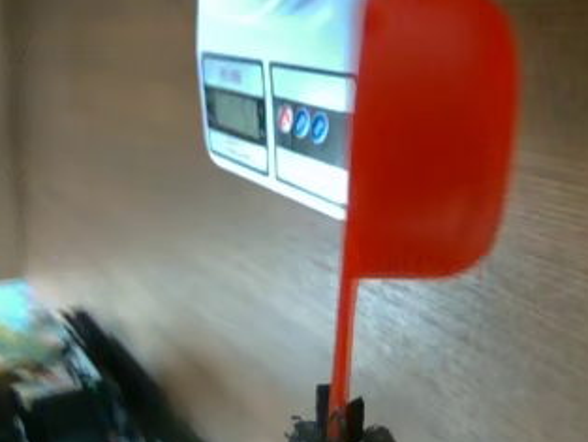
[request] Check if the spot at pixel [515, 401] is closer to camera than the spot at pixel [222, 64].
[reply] yes
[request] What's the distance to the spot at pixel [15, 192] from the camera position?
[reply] 99.9 centimetres from the camera.
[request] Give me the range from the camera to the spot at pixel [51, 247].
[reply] 81.9 centimetres, roughly.
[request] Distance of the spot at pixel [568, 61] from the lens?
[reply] Maybe 18.0 centimetres.
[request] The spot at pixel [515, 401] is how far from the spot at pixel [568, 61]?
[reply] I get 11.7 centimetres.
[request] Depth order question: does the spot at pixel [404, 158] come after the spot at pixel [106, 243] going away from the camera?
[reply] no
